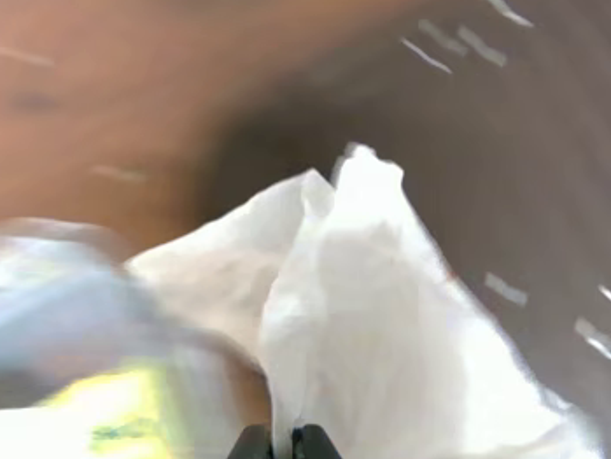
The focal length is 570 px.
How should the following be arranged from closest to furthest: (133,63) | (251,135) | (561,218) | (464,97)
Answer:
(561,218) → (464,97) → (251,135) → (133,63)

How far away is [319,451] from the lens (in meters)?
0.079

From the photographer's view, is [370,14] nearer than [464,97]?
No

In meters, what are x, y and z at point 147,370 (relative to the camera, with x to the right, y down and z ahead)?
(-0.074, 0.066, 0.262)

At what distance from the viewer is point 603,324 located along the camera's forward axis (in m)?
0.227

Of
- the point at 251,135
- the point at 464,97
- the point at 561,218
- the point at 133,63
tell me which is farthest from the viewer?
the point at 133,63

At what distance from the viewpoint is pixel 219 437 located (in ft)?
0.812

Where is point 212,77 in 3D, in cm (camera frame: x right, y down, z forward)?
(-4.9, -7.9, 29.8)

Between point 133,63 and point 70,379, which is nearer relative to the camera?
point 70,379

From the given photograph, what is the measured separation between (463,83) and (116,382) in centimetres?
21.3

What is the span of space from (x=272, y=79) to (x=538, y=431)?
200 millimetres

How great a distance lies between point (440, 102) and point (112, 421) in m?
0.212

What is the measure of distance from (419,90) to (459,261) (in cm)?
8.3

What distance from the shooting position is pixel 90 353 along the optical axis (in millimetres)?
269

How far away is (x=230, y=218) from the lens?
0.277 m

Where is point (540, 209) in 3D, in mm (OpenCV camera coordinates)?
(98, -8, 243)

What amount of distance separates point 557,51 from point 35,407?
29.4 cm

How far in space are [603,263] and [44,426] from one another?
261 mm

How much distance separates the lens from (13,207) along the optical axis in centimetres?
30.5

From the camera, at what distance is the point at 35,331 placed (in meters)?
0.268

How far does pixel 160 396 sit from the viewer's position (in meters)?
0.258

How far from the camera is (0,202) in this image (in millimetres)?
308

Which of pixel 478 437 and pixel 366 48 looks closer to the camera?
pixel 478 437
